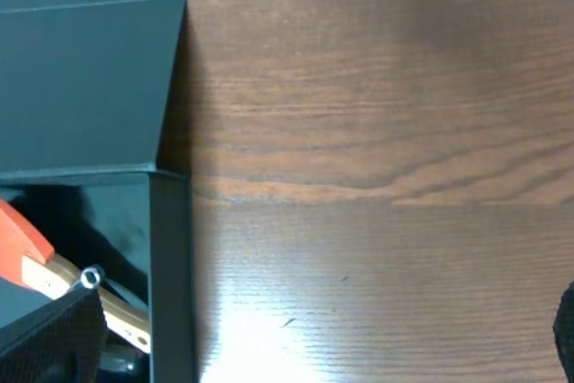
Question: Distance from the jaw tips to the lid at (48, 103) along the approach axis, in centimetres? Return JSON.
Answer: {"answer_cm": 25.0}

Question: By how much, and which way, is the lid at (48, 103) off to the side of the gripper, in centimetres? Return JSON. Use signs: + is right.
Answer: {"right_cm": -20.2}

